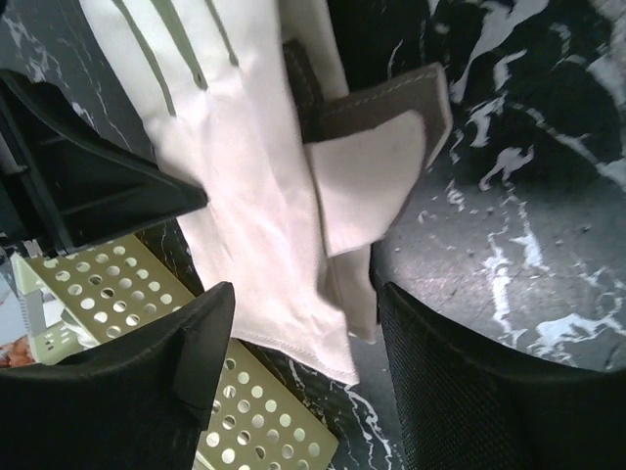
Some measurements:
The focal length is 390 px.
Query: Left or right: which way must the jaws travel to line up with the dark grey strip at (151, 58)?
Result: The answer is left.
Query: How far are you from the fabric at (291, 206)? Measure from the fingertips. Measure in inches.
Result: Around 1.7 in to the fabric at (291, 206).
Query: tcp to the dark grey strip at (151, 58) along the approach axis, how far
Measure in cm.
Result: 12.5 cm.
